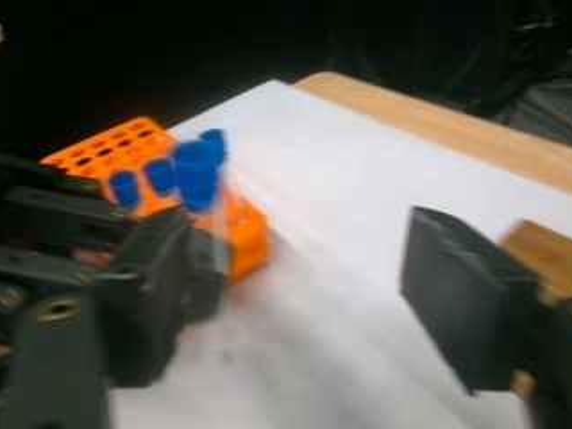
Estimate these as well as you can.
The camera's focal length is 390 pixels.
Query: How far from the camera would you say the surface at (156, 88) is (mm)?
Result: 1078
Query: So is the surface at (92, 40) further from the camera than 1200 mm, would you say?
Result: No
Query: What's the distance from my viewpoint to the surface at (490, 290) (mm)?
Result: 68
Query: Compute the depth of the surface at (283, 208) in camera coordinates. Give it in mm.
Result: 356
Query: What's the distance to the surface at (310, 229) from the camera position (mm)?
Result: 332
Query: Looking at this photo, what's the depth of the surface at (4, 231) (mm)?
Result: 147
